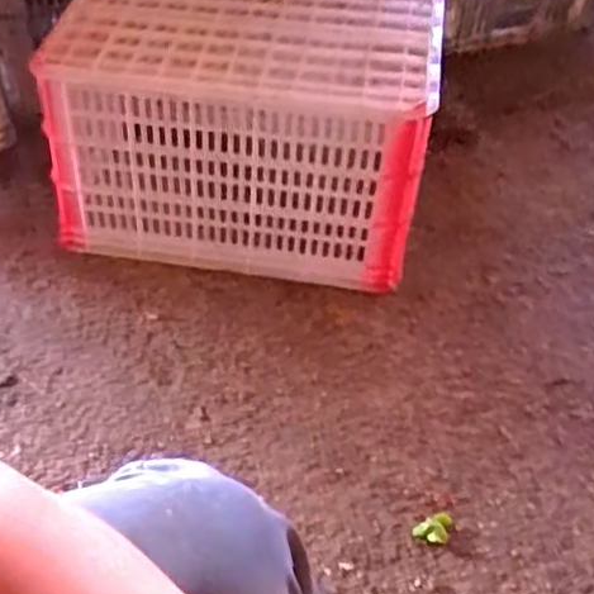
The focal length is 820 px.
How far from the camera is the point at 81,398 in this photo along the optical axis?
39.57 inches

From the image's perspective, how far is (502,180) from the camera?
1359 mm

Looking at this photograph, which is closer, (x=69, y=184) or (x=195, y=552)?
(x=195, y=552)

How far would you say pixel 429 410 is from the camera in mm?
1030

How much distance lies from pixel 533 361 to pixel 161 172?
549mm

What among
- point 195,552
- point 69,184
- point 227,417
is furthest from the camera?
point 69,184

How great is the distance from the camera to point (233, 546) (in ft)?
1.149

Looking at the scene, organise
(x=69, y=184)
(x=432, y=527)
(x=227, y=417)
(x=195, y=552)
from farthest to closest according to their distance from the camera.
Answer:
1. (x=69, y=184)
2. (x=227, y=417)
3. (x=432, y=527)
4. (x=195, y=552)

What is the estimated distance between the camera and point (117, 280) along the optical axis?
1.144 m

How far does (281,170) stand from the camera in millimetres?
1079

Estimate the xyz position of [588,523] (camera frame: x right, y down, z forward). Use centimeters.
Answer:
(32.4, 25.4, 93.6)

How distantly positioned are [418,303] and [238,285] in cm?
25.1

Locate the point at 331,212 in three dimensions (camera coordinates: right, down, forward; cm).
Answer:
(4.4, -11.1, 111.2)

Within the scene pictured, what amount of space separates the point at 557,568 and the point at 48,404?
0.619m

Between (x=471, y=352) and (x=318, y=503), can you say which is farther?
(x=471, y=352)

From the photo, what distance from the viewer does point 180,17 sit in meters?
1.143

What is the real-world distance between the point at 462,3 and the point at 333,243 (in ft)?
2.137

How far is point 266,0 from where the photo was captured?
3.799 feet

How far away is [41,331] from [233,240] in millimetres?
295

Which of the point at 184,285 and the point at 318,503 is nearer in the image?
the point at 318,503

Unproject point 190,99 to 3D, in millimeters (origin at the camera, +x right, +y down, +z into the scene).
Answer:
(-133, -243, 1027)

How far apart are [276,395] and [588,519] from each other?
0.384 metres

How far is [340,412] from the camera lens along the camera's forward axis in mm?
1021
